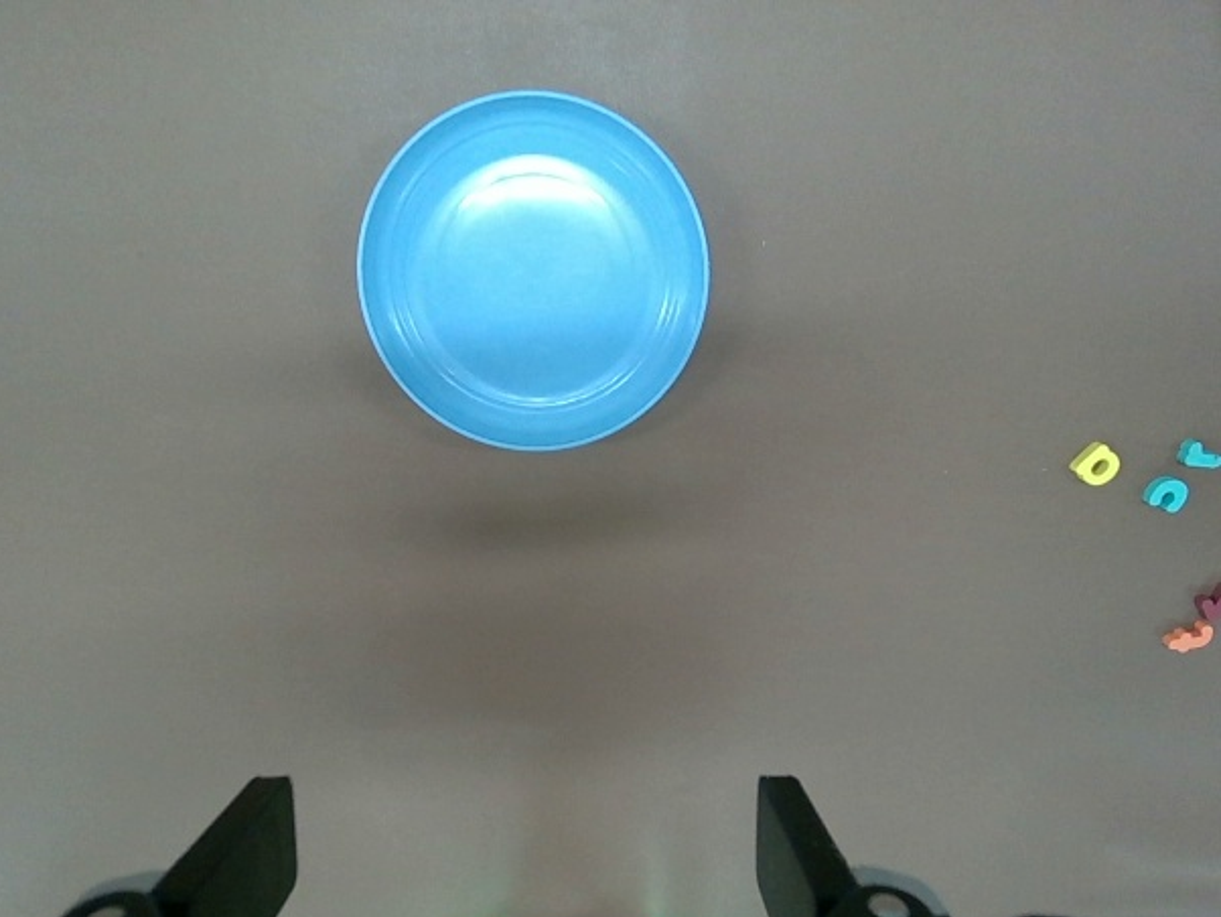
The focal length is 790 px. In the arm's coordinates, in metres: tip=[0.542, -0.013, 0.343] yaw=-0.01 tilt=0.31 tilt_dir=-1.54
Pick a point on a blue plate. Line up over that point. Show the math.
Blue plate: at (534, 254)
Spot straight below the gripper: (551, 381)
Offset right in the picture ≈ -0.008 m
Offset up in the picture ≈ 0.075 m
Picture right, in the arm's axes = (cos(yaw), sin(yaw)) = (cos(-0.01), sin(-0.01)) = (1.000, -0.010)
Picture up, in the arm's axes = (-sin(yaw), cos(yaw)) = (0.010, 1.000)
Move = offset right × picture right + offset up × picture up = -0.008 × (1.000, -0.010) + 0.075 × (0.010, 1.000) = (-0.007, 0.075) m
New position = tip + move = (0.542, -0.013) + (-0.007, 0.075) = (0.535, 0.062) m
Distance to move = √((-0.007)² + 0.075²) = 0.075 m
Lined up already (within 0.02 m)? 0.075 ≥ 0.02, so no
